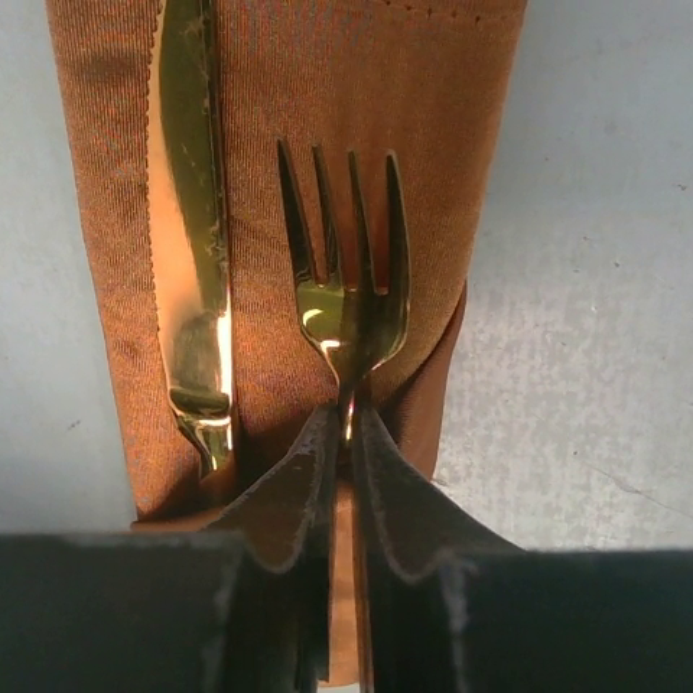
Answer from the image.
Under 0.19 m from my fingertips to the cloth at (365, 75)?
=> yes
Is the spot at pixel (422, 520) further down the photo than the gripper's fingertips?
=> Yes.
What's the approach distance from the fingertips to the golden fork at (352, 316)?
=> Ignoring sideways offset, the golden fork at (352, 316) is ahead of the fingertips along the tool axis by 1.5 cm.
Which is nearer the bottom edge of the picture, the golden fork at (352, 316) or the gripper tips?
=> The gripper tips are closer to the bottom edge than the golden fork at (352, 316).
